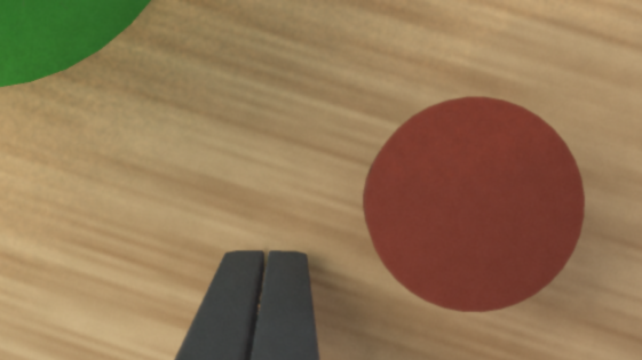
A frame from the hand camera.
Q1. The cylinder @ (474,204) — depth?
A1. About 87 mm

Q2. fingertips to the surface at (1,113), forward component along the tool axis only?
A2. About 17 mm

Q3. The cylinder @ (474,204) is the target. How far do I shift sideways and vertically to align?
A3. Right: 33 mm, up: 22 mm

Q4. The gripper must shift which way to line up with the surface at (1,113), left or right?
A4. Left

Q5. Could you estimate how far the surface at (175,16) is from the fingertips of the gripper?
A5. About 51 mm

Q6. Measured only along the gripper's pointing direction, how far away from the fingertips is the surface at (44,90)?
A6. About 18 mm

